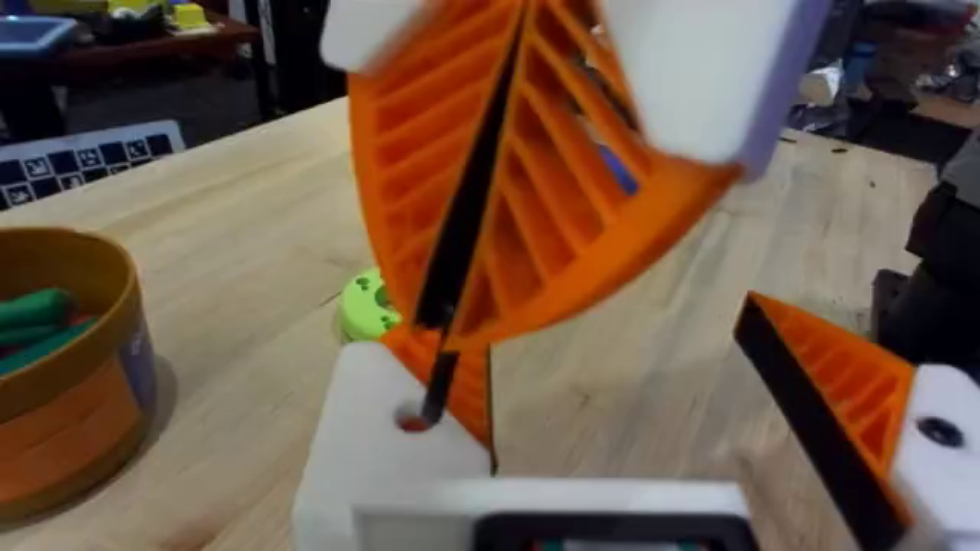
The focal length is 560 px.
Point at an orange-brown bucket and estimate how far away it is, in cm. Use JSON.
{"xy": [77, 398], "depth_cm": 26.0}
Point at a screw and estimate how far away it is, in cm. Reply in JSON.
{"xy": [940, 430], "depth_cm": 12.7}
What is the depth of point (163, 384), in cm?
36.1
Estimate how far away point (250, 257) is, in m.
0.479
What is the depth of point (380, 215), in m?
0.142
